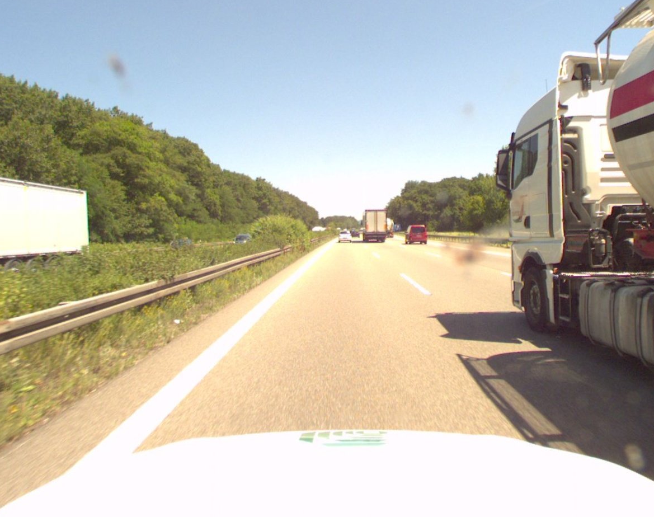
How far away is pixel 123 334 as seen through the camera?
25.7 ft

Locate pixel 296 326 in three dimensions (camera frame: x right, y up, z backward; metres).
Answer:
(-0.47, -1.04, -8.57)

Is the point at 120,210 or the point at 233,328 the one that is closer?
the point at 233,328

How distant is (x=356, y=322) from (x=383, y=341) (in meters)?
1.61

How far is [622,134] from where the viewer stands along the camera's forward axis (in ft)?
20.4

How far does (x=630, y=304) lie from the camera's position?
17.5 ft

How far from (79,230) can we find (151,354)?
64.1 feet

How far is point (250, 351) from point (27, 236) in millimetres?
16710

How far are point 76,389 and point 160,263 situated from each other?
15.5ft

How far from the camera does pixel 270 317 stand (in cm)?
965

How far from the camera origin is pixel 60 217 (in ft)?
73.7

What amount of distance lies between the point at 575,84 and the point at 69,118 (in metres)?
77.1

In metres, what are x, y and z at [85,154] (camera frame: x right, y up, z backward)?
(-30.89, 13.29, -69.31)

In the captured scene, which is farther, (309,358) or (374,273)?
(374,273)

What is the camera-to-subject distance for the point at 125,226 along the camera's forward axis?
70.0m

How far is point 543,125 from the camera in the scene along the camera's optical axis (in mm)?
7605

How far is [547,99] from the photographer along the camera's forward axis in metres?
7.54

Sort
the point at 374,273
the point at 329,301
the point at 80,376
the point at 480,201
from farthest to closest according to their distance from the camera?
the point at 480,201 → the point at 374,273 → the point at 329,301 → the point at 80,376

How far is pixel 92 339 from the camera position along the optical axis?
23.8ft

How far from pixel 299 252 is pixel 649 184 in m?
27.4

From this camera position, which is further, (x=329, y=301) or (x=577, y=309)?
(x=329, y=301)

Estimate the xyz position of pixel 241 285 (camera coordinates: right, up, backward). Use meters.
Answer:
(-2.25, -0.68, -14.33)

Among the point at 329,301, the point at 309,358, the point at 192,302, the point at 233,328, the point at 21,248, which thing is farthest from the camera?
the point at 21,248
